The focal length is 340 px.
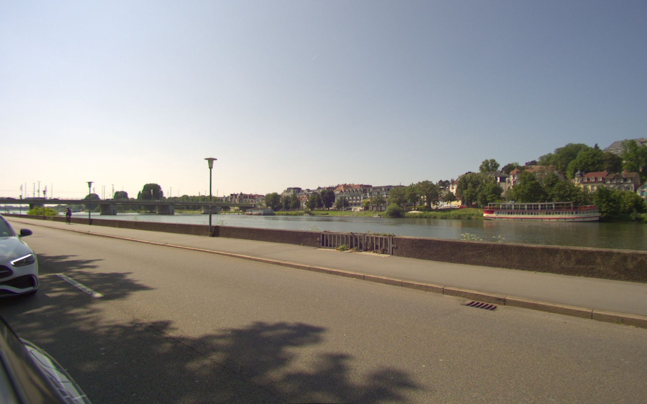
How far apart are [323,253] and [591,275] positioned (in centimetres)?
691

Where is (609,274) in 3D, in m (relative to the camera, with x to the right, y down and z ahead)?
(6.04, 1.49, 6.97)

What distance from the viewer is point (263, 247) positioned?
41.5 feet

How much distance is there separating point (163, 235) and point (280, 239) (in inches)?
367

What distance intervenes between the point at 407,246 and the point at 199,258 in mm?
6408

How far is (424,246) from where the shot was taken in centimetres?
962

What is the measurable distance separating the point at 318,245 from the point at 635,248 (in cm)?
853

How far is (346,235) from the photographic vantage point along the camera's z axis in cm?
1158

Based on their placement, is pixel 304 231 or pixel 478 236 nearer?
pixel 478 236

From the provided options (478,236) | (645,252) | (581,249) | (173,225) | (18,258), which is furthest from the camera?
(173,225)

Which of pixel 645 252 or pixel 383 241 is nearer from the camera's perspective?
pixel 645 252

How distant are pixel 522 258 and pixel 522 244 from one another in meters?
0.32

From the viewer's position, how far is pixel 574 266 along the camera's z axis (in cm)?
735

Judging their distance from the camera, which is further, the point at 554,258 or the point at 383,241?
the point at 383,241

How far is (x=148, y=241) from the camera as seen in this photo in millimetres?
15918

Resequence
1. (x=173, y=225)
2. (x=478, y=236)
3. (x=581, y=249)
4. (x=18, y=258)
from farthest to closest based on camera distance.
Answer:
(x=173, y=225) > (x=478, y=236) > (x=581, y=249) > (x=18, y=258)

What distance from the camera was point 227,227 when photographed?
16.8m

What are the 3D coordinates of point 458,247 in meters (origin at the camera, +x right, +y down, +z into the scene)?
(3.74, 1.22, 9.00)

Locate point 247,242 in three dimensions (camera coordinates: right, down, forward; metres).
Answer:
(-3.03, 1.75, 14.41)

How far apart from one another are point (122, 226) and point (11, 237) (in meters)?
21.7

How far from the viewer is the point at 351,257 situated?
34.0ft

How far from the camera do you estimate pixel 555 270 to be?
759 centimetres

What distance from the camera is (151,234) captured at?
20407mm
